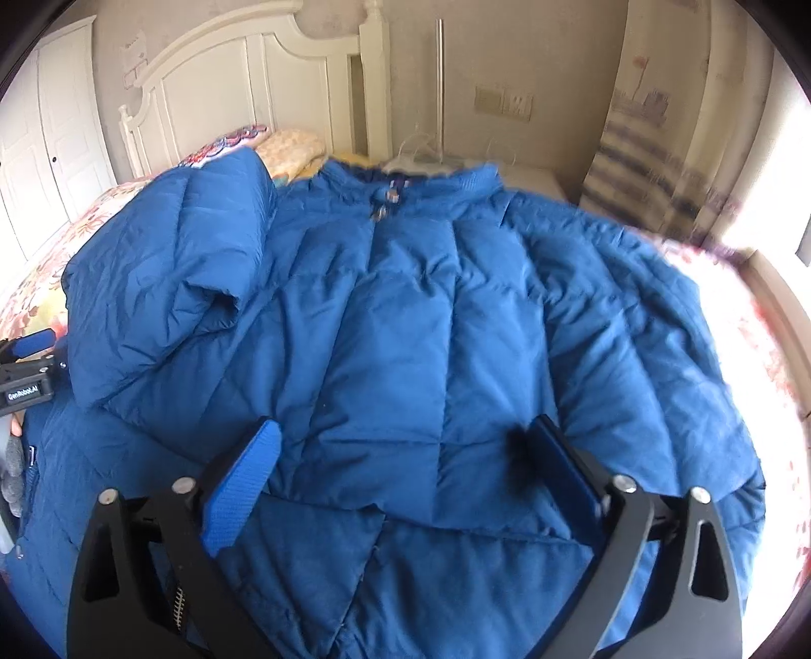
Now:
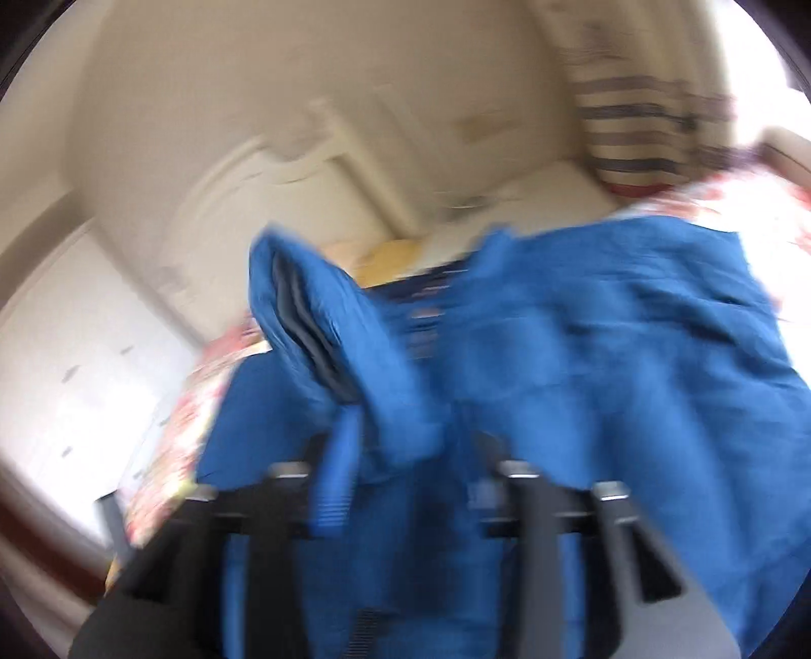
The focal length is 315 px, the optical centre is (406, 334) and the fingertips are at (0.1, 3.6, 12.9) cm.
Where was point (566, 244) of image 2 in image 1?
[549, 208]
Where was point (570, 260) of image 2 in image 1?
[553, 219]
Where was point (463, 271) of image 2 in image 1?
[447, 178]
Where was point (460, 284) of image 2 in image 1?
[440, 186]
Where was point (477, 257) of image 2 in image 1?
[464, 174]
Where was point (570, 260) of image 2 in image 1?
[552, 219]
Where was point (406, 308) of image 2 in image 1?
[369, 186]
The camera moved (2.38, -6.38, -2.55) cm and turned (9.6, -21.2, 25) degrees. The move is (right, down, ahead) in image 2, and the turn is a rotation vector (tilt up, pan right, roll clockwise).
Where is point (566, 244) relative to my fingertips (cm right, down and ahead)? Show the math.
Match in image 1: (549, 208)
Lens distortion: too large to triangulate
Depth ≈ 23.2 cm
Right of the camera ≈ 13.4 cm
Down from the camera ≈ -7.5 cm
From the fingertips = (right, down, depth) - fingertips = (13.4, -7.5, 23.2) - (0.1, 3.6, 12.9) = (13.3, -11.1, 10.3) cm
If I closed now, would that point be between the fingertips? no
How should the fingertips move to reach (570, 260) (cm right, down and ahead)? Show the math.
Match in image 1: (553, 219)
Lens distortion: too large to triangulate
Depth ≈ 21.6 cm
Right of the camera ≈ 12.8 cm
Down from the camera ≈ -5.7 cm
From the fingertips = (right, down, depth) - fingertips = (12.8, -5.7, 21.6) - (0.1, 3.6, 12.9) = (12.7, -9.3, 8.7) cm
If I closed now, would that point be between the fingertips? no
